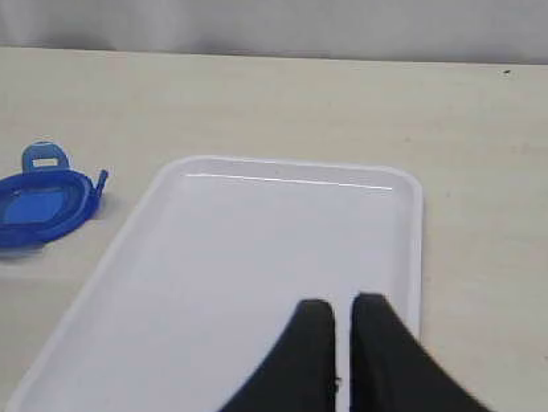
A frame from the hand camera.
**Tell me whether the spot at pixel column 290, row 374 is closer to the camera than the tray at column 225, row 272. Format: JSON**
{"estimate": true}

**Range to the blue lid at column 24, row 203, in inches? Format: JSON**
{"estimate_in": 19.9}

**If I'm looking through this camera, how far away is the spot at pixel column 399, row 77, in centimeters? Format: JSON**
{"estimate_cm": 65.8}

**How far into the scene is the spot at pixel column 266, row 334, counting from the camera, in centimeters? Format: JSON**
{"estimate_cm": 38.5}

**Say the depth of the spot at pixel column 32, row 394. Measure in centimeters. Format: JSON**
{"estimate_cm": 35.5}

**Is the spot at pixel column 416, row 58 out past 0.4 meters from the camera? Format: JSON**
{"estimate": true}

